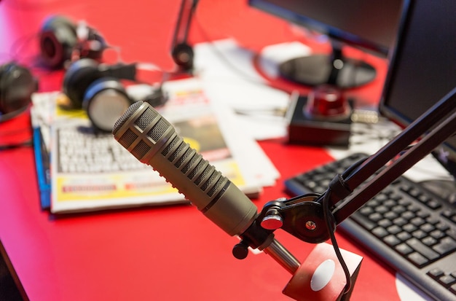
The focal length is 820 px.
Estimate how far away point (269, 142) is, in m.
1.395
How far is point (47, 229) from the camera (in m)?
1.198
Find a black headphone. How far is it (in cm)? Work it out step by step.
Location: (103, 91)
Opposite edges: (63, 81), (162, 104)
Apparent size = √((162 - 63)² + (104 - 81)²) = 102 px
True size ≈ 18.1 cm
Distance from the camera = focal length × true size / apparent size = 820 × 18.1 / 102 = 145.5 cm
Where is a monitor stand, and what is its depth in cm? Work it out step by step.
Location: (328, 70)
Opposite edges: (279, 68), (376, 72)
Apparent size = √((376 - 279)² + (72 - 68)²) = 97 px
True size ≈ 19.2 cm
Distance from the camera = focal length × true size / apparent size = 820 × 19.2 / 97 = 162.3 cm
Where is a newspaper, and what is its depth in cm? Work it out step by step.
Location: (128, 177)
Opposite edges: (52, 159), (257, 146)
Apparent size = √((257 - 52)² + (159 - 146)²) = 205 px
True size ≈ 33.5 cm
Distance from the camera = focal length × true size / apparent size = 820 × 33.5 / 205 = 134.0 cm
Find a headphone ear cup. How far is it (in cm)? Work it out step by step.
Location: (105, 103)
Opposite edges: (100, 130), (111, 77)
Apparent size = √((111 - 100)² + (130 - 77)²) = 54 px
True size ≈ 9.1 cm
Distance from the camera = focal length × true size / apparent size = 820 × 9.1 / 54 = 138.2 cm
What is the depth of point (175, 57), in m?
1.642
